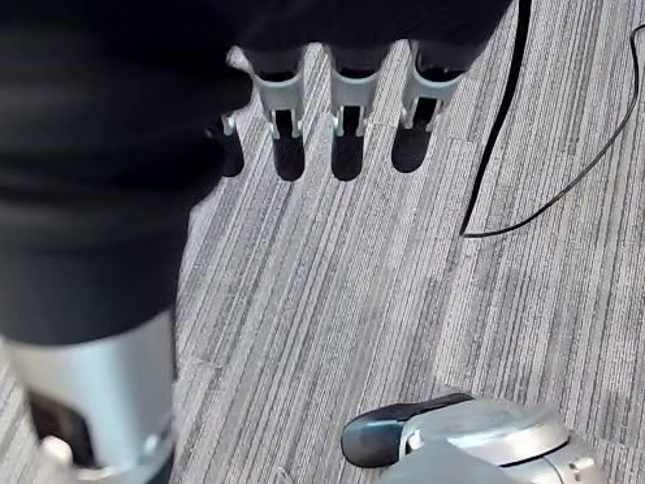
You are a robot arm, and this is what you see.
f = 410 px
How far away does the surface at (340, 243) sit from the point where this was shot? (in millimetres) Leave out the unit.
579

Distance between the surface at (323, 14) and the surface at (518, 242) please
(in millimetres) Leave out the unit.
551

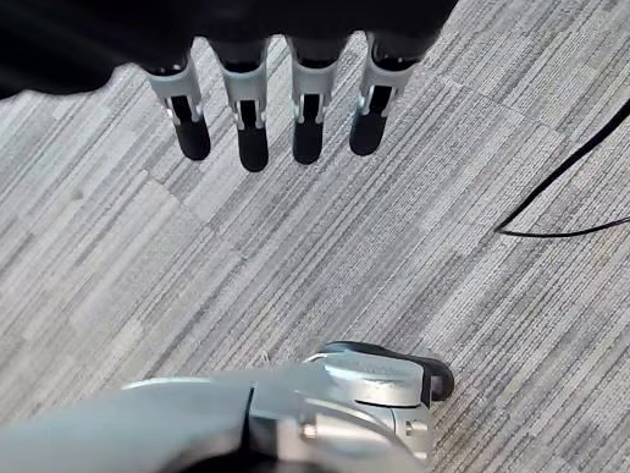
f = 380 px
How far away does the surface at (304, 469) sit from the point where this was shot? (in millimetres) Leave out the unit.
96

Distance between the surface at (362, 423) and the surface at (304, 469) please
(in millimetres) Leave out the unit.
25

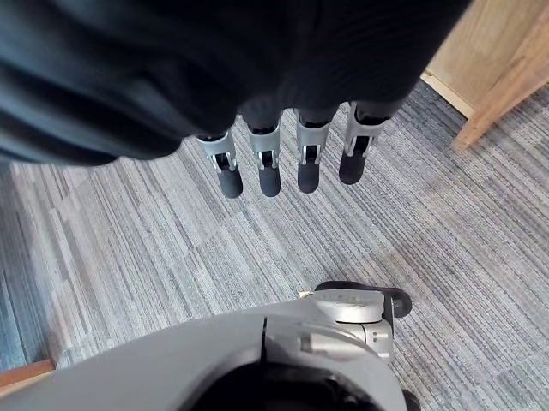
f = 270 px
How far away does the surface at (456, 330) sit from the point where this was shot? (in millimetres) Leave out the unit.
494

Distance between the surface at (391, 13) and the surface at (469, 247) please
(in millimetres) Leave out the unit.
577

